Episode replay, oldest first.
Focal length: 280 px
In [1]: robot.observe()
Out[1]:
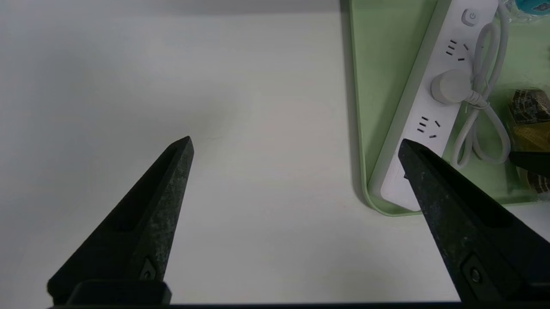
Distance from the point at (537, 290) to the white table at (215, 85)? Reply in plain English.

Between the white table at (215, 85) and the point at (537, 290), the distance is 277 mm.

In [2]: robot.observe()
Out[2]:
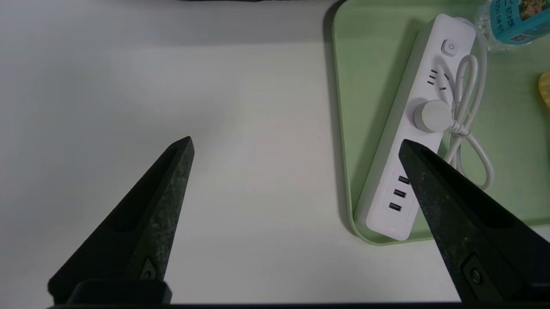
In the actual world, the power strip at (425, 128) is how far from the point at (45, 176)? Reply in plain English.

The direct distance between the power strip at (425, 128) and the point at (45, 176) works out to 375 mm.

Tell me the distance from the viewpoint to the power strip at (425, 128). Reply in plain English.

Relative to the camera, the power strip at (425, 128) sits at a depth of 266 mm.

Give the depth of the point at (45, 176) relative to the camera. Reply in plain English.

The point at (45, 176) has a depth from the camera of 269 mm.

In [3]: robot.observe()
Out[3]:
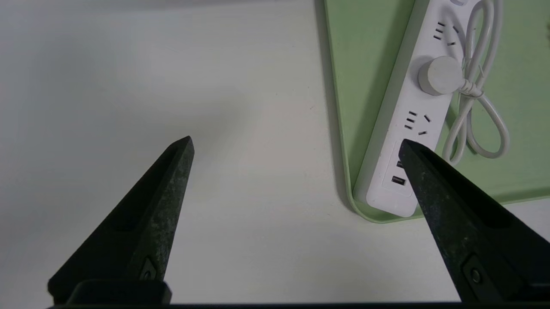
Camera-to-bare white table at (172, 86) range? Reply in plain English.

From the viewpoint of this photo, the bare white table at (172, 86) is 255 mm away.

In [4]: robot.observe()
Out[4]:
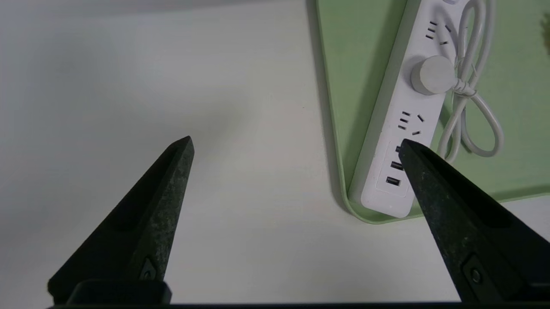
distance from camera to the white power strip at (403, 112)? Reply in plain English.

The image puts the white power strip at (403, 112) at a depth of 242 mm.

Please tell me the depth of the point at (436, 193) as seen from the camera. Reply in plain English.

The estimated depth of the point at (436, 193) from the camera is 94 mm.

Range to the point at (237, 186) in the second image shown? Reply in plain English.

The range from the camera to the point at (237, 186) in the second image shown is 287 mm.

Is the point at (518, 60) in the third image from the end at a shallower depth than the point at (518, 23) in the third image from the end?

no

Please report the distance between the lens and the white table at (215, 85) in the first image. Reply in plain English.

The camera depth at the white table at (215, 85) in the first image is 288 mm.

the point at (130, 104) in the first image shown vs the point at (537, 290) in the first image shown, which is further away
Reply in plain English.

Comparing the point at (130, 104) in the first image shown with the point at (537, 290) in the first image shown, the object at greater depth is the point at (130, 104) in the first image shown.

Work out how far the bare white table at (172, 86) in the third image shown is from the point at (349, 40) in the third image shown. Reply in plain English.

In the real scene, the bare white table at (172, 86) in the third image shown and the point at (349, 40) in the third image shown are separated by 175 mm, point to point.

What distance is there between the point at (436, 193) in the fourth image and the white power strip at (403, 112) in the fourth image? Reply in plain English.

The segment joining the point at (436, 193) in the fourth image and the white power strip at (403, 112) in the fourth image has a length of 166 mm.

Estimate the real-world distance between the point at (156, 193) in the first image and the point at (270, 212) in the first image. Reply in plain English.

The distance from the point at (156, 193) in the first image to the point at (270, 212) in the first image is 210 mm.

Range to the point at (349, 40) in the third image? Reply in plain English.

From where the picture was taken, the point at (349, 40) in the third image is about 269 mm away.

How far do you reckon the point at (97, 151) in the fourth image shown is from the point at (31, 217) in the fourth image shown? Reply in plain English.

The Euclidean distance from the point at (97, 151) in the fourth image shown to the point at (31, 217) in the fourth image shown measures 82 mm.

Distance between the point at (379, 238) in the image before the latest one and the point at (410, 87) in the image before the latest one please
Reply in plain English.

Measured in 3D, the distance from the point at (379, 238) in the image before the latest one to the point at (410, 87) in the image before the latest one is 145 mm.

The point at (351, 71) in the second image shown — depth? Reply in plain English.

The camera sees the point at (351, 71) in the second image shown at a depth of 306 mm.

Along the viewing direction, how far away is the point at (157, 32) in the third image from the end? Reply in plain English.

The point at (157, 32) in the third image from the end lies at roughly 289 mm from the camera.

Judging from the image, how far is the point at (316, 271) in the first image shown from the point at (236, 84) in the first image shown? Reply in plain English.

Taking depth into account, the point at (316, 271) in the first image shown and the point at (236, 84) in the first image shown are 215 mm apart.

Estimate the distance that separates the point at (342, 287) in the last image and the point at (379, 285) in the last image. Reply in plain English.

The distance from the point at (342, 287) in the last image to the point at (379, 285) in the last image is 39 mm.

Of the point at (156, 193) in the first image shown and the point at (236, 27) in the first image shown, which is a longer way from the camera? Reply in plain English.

Between the point at (156, 193) in the first image shown and the point at (236, 27) in the first image shown, the one lying at greater depth is the point at (236, 27) in the first image shown.

